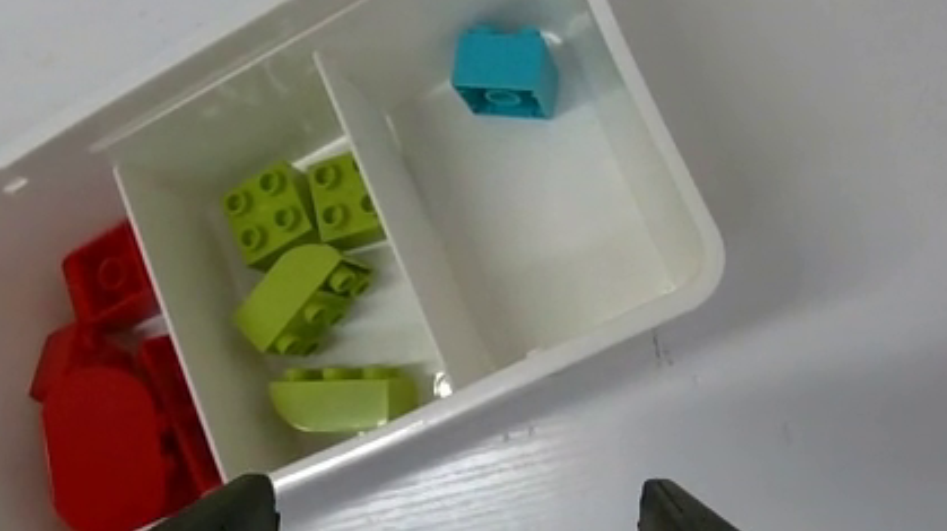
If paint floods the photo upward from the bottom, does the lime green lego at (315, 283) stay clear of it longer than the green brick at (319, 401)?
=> yes
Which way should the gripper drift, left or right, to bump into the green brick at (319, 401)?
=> left
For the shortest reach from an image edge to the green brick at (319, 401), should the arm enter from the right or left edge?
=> left
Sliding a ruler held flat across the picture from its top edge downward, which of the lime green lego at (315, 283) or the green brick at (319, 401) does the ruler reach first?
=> the lime green lego
